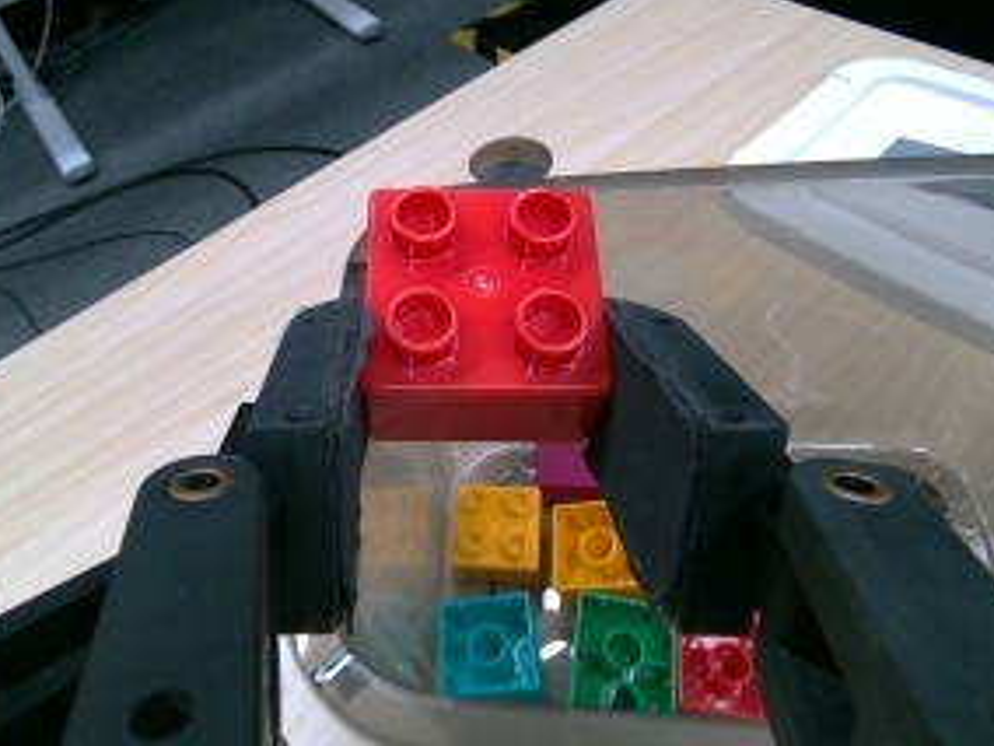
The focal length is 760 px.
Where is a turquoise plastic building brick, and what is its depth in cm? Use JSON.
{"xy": [484, 625], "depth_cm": 25.5}
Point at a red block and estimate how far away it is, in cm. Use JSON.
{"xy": [491, 362], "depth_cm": 9.8}
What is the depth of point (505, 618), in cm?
25.6
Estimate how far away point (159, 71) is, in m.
1.863
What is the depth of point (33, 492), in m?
0.351
